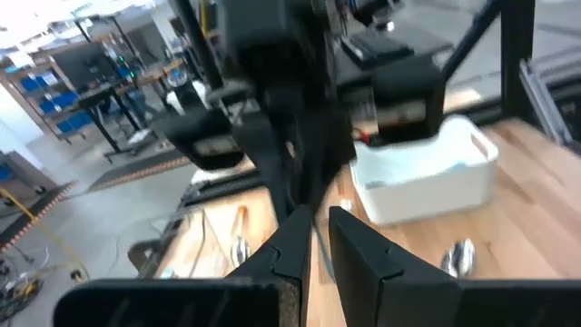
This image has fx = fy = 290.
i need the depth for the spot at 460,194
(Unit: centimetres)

40.4 centimetres, roughly.

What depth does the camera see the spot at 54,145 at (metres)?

5.021 metres or so.

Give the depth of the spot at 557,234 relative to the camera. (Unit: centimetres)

34.7 centimetres from the camera.

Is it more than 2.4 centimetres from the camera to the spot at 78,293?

yep

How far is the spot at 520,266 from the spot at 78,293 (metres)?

I get 0.423 metres.

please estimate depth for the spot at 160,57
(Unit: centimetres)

Depth: 479.4 centimetres.

